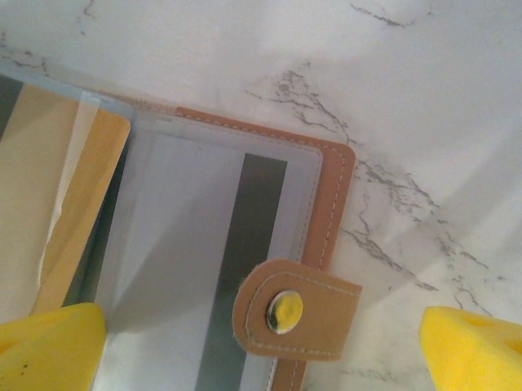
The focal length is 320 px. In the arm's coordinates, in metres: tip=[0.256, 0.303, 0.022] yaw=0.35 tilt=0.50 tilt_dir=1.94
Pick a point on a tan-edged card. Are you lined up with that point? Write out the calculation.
Tan-edged card: at (77, 179)
Spot straight below the gripper: (263, 310)
Error right in the image ~ -0.053 m
Error up in the image ~ 0.041 m
Image right, in the arm's axes = (cos(yaw), sin(yaw)) = (cos(0.35), sin(0.35)) = (0.939, 0.343)
Image up, in the arm's axes = (-sin(yaw), cos(yaw)) = (-0.343, 0.939)
Move = error right * image right + error up * image up = -0.053 * (0.939, 0.343) + 0.041 * (-0.343, 0.939) = (-0.064, 0.020) m
New position = tip + move = (0.256, 0.303) + (-0.064, 0.020) = (0.192, 0.323) m
Length of the move = sqrt((-0.064)**2 + 0.020**2) = 0.067 m
Lined up (within 0.02 m)? 0.067 >= 0.02, so no
